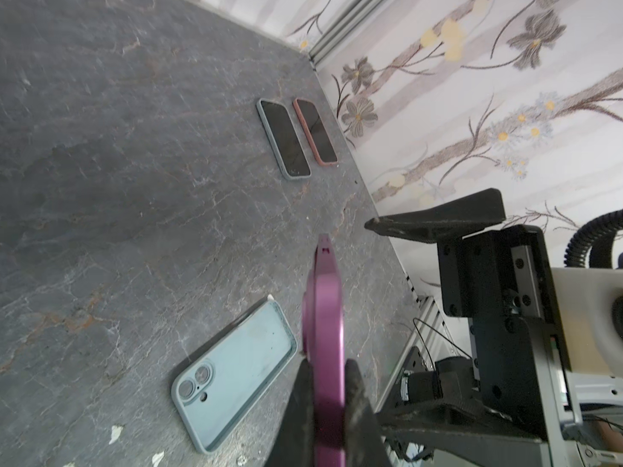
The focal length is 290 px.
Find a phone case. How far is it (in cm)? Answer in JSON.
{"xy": [217, 389], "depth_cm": 29.1}
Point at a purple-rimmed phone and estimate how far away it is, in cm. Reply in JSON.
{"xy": [322, 308], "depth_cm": 7.6}
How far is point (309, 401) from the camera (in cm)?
7.2
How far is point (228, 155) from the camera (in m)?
0.423
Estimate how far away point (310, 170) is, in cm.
58.1
